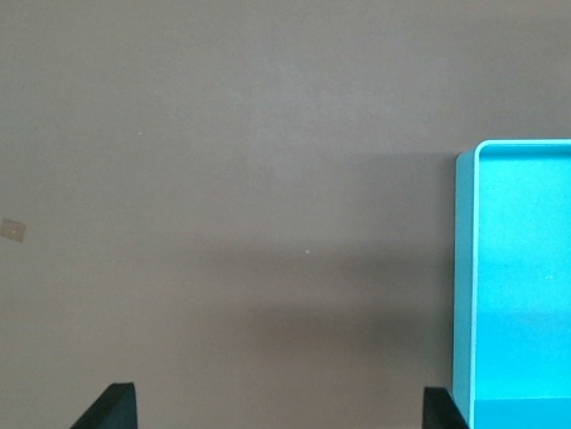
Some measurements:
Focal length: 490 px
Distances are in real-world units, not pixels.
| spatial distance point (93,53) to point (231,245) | 0.27 m. |
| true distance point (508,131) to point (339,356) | 0.33 m. |
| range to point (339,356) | 0.59 m. |
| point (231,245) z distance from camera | 0.59 m. |
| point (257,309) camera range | 0.59 m. |
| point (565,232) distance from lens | 0.55 m. |
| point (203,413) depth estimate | 0.61 m. |
